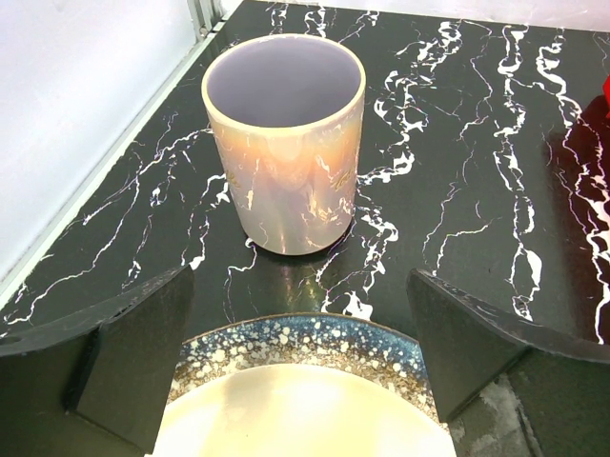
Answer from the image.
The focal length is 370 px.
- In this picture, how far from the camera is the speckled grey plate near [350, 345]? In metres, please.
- Around 0.212 metres.
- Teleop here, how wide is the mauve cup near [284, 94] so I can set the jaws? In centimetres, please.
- Around 7.7 centimetres.
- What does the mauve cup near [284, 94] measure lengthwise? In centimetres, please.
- Around 13.6 centimetres.
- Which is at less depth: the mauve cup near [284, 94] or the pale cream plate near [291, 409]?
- The pale cream plate.
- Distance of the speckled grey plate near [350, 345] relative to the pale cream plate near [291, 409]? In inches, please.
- Around 1.9 inches.
